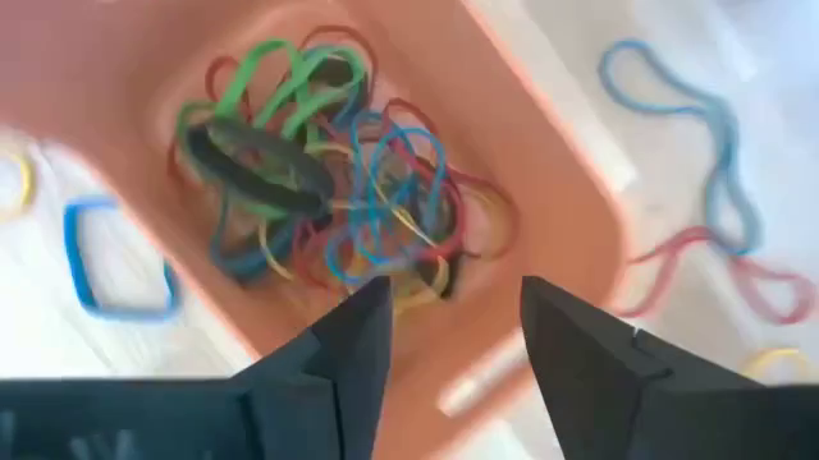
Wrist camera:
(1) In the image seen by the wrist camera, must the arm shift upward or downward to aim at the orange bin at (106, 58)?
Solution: Up
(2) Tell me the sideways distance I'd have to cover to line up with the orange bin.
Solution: Left by 12.8 cm
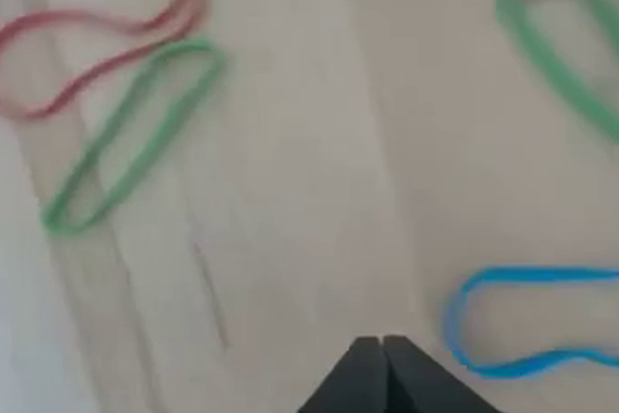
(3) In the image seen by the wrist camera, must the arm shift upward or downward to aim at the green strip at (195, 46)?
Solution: Up
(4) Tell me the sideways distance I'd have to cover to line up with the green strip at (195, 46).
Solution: Left by 5.0 cm
